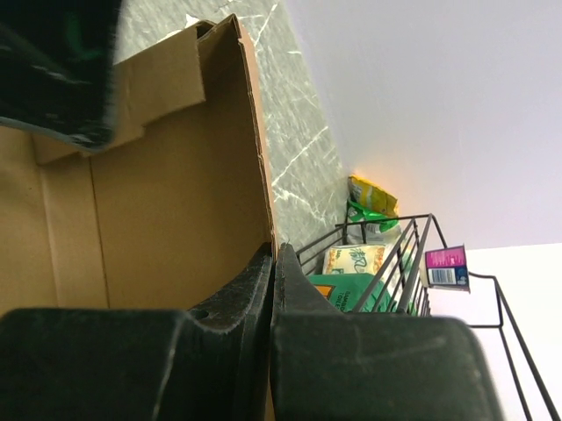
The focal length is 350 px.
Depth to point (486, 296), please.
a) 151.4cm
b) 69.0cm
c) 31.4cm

b)

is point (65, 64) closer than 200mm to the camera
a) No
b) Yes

b)

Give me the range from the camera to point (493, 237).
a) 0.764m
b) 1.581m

a)

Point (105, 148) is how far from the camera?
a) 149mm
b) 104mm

a)

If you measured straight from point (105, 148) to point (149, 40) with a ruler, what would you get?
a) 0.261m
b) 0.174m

b)

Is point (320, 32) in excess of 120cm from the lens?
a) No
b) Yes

a)

